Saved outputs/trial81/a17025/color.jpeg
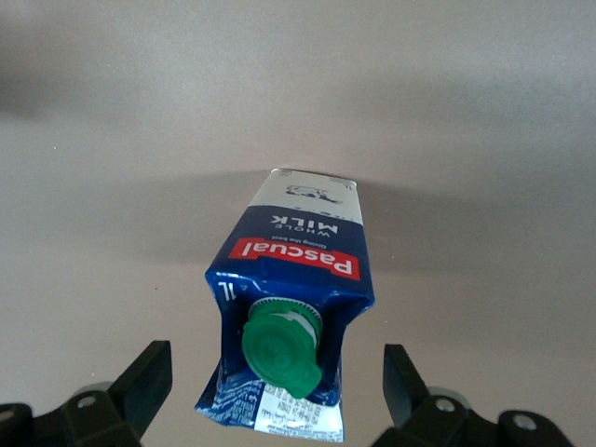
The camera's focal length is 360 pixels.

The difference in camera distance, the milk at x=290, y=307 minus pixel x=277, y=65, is -5.7 in.
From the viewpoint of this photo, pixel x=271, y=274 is 5.9 in away.
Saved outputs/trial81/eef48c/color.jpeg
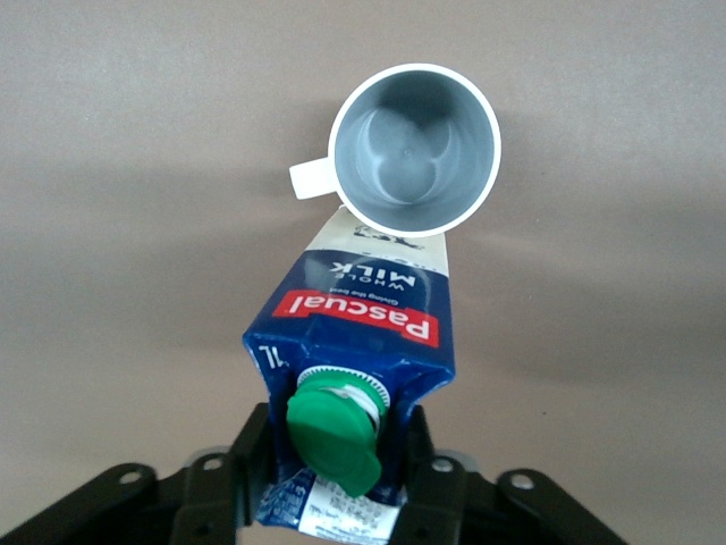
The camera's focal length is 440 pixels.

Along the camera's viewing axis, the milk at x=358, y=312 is 6.1 in out.
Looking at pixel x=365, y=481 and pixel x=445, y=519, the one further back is pixel x=365, y=481.
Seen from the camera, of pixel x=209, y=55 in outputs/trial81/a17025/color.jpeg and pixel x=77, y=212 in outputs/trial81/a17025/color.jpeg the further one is pixel x=77, y=212 in outputs/trial81/a17025/color.jpeg.
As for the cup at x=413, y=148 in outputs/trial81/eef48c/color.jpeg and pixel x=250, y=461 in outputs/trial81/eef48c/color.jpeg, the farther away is the cup at x=413, y=148 in outputs/trial81/eef48c/color.jpeg.
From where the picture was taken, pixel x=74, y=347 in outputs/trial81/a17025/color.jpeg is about 16.3 in away.
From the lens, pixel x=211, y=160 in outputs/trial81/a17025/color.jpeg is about 12.7 in away.
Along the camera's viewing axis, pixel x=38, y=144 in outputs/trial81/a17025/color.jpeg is 12.9 in out.
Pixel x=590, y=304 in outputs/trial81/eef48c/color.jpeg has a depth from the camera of 12.7 in.
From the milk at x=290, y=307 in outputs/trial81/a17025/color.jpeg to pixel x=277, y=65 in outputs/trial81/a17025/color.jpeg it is 8.6 in.
